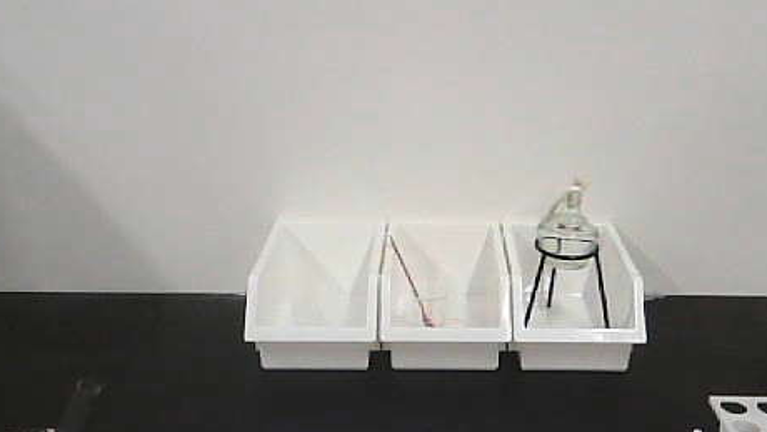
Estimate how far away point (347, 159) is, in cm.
110.5
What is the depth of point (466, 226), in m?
1.136
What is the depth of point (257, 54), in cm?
105.3
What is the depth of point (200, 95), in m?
1.074
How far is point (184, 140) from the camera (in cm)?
109.7
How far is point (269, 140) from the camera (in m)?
1.092
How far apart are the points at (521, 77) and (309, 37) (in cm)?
27.5
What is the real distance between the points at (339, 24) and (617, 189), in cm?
42.7
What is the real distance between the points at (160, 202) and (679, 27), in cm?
72.6
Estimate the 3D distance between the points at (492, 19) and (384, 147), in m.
0.216
